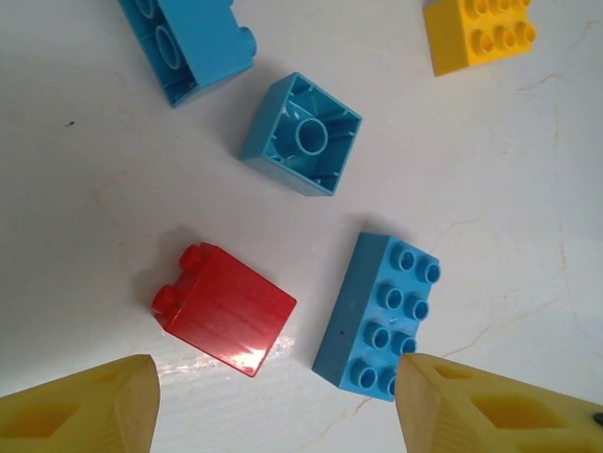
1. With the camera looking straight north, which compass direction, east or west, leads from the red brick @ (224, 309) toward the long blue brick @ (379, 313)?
east
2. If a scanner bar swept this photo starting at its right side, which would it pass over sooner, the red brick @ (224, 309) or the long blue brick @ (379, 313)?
the long blue brick
